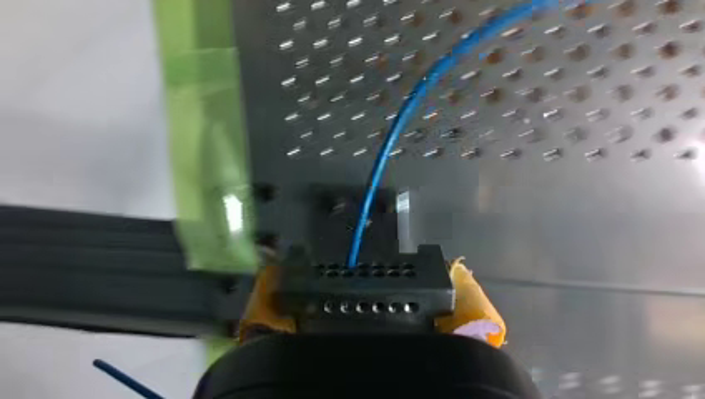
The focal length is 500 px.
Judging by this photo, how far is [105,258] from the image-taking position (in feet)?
1.14

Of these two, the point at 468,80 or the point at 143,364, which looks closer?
the point at 468,80

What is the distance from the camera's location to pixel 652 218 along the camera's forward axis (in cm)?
25.1

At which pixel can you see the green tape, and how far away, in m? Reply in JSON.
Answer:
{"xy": [207, 167], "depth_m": 0.304}

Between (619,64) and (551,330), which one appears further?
(551,330)

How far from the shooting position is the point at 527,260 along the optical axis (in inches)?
10.62

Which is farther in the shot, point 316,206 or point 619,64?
point 316,206

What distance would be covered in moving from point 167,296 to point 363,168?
166mm

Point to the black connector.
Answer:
(333, 283)

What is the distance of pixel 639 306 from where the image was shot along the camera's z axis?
0.26m

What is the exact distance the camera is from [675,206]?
248mm

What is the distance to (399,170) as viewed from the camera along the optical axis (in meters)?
0.28

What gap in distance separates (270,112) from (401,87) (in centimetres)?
7.8

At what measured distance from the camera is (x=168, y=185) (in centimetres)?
31.2

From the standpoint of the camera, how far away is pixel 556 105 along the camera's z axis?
0.25 meters

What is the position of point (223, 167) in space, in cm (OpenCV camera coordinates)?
(-7.9, -2.8, 30.2)

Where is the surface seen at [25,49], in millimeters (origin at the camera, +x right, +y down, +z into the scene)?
(-213, -106, 324)

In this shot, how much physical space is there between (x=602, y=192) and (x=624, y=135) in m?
0.03

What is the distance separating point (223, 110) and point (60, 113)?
0.12 metres

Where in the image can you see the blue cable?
[403, 117]
